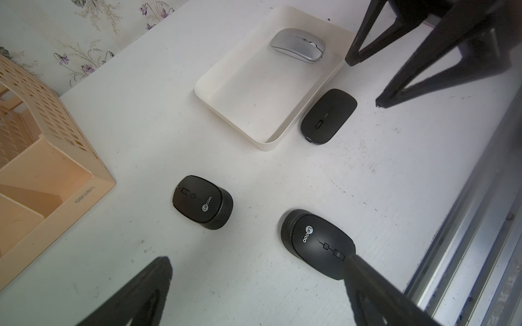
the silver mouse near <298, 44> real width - 0.063 m
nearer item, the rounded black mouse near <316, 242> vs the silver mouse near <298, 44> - the rounded black mouse
